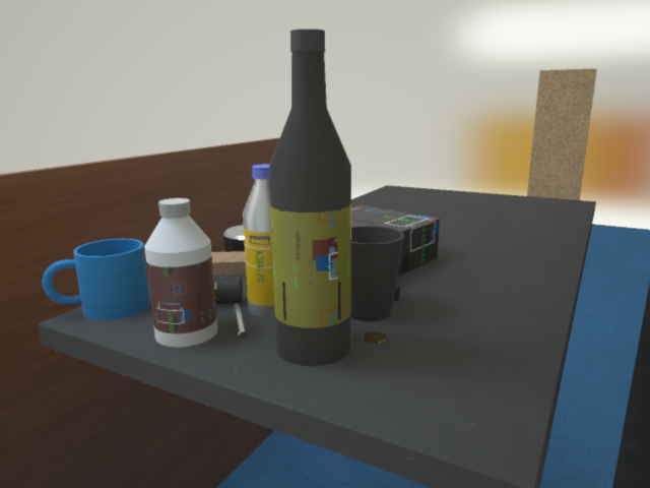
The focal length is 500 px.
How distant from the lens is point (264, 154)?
150.3 centimetres

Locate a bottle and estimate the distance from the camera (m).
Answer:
(181, 278), 0.502 m

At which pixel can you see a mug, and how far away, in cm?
[106,279], 57.3 cm

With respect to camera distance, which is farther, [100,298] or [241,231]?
[241,231]

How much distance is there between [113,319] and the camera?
1.926 ft

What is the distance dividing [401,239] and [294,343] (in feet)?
0.555

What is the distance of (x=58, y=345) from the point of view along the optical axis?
0.571 meters

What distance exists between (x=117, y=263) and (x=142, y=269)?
3.7 cm

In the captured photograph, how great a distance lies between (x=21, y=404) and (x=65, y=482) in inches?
8.79

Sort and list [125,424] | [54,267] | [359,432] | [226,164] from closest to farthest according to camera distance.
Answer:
[359,432] < [54,267] < [125,424] < [226,164]

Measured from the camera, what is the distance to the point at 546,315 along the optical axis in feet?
1.921

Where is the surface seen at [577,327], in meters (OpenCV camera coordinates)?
(1.256, 0.417, 2.508)

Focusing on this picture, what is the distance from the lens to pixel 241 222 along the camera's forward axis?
144.7 cm

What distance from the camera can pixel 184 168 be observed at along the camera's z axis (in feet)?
4.020

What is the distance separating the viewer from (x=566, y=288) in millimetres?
668

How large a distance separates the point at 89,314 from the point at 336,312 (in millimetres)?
308

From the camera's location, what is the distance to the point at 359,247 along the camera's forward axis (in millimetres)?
541

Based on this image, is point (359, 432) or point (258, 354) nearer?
point (359, 432)

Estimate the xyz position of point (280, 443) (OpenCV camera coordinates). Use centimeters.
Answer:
(-14.8, 67.1, 169.4)
